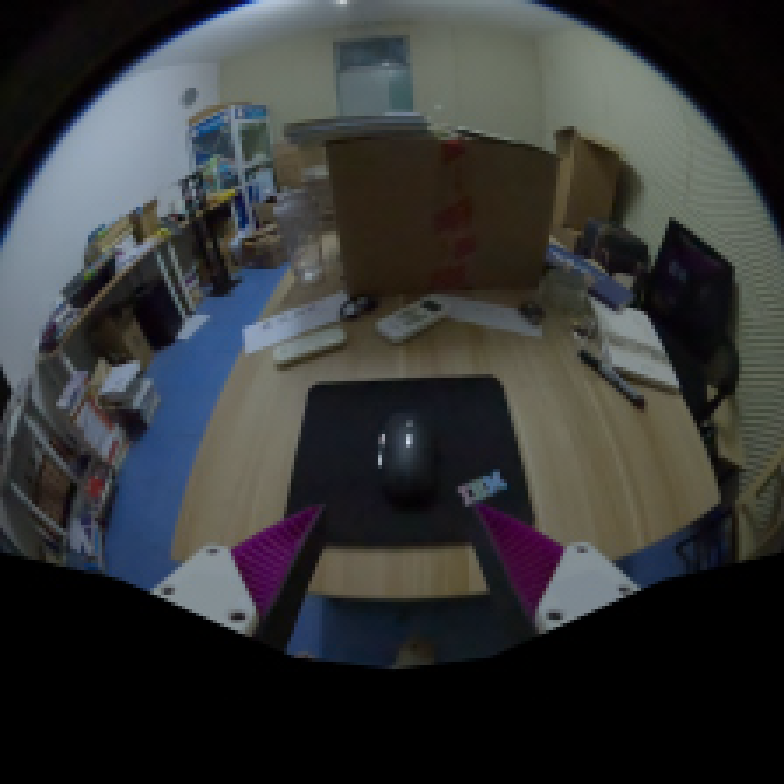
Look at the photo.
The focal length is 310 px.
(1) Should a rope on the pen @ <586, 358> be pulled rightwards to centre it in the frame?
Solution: no
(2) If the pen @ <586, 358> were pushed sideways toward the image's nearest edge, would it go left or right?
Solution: right
